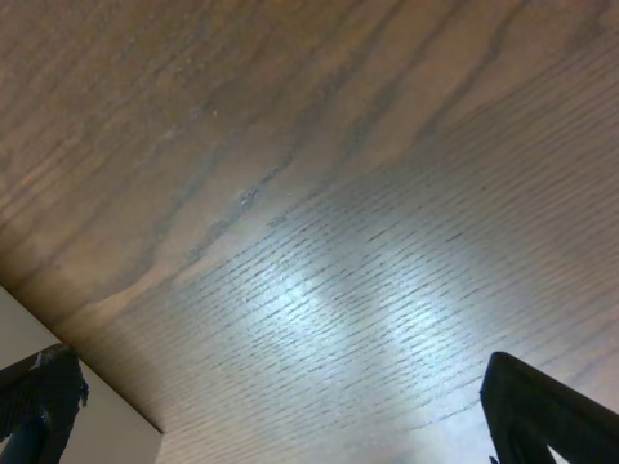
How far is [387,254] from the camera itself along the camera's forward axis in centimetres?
21.6

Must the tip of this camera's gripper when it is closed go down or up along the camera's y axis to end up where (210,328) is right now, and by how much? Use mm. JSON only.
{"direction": "down", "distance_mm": 20}

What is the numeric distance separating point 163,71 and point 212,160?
0.044 metres

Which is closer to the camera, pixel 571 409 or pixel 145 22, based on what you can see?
pixel 571 409

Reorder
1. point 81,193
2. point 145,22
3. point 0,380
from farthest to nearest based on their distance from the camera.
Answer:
point 81,193 > point 145,22 > point 0,380

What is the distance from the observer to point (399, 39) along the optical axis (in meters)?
0.172

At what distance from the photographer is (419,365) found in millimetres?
248

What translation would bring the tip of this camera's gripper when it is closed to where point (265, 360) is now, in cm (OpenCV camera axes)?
(-1.9, 4.1, 15.1)

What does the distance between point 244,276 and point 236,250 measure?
0.052ft

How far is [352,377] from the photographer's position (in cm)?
25.2

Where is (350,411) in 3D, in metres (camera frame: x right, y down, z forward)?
(0.025, 0.113, 0.265)

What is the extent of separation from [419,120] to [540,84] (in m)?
0.050

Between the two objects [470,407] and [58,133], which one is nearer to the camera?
[58,133]

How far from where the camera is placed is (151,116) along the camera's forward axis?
183 millimetres

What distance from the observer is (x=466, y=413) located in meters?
0.266

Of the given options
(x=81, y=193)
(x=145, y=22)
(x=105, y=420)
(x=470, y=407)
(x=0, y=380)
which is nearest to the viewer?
(x=0, y=380)

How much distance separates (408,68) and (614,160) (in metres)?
0.103

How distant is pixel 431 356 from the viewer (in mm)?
245

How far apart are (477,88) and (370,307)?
4.67 inches

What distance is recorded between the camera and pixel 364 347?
0.794 feet

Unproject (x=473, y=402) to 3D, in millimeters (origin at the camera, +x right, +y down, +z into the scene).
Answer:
(99, 104, 262)

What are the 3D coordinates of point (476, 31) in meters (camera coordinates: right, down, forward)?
(0.066, -0.080, 0.171)

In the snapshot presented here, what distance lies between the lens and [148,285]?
0.730 feet

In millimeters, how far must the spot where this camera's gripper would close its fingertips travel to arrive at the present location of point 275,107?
126

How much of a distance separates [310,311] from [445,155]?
10.6 centimetres

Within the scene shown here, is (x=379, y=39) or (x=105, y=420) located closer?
(x=379, y=39)

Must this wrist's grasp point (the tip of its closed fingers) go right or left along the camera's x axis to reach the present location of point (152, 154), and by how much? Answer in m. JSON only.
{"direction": "left", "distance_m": 0.066}
